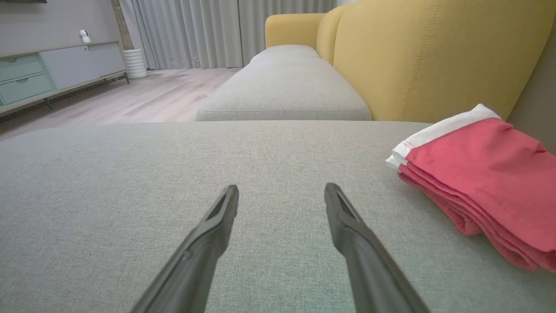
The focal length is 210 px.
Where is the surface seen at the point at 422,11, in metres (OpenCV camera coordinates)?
(0.322, -0.365, 0.459)

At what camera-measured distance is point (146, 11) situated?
3160 mm

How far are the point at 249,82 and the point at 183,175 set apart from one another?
24.79 inches

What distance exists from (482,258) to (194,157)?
332 mm

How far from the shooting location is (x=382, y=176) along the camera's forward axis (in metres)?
0.260

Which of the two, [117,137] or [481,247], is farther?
[117,137]

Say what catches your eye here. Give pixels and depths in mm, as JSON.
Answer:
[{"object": "cabinet", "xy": [52, 70], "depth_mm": 1776}, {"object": "garment", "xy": [487, 173], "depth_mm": 176}]

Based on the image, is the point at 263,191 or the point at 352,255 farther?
the point at 263,191

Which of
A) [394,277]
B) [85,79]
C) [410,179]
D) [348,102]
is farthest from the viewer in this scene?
[85,79]

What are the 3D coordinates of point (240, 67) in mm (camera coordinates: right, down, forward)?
(-635, -1803, 3587)

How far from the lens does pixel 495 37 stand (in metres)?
0.429

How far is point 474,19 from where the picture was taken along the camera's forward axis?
1.378 ft

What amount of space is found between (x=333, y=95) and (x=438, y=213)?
1.794 feet

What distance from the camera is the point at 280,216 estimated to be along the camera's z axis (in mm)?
210

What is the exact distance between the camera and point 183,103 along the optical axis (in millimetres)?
1904

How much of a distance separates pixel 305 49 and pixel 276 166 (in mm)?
2181

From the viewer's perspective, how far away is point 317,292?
158 mm

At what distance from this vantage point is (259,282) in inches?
6.44
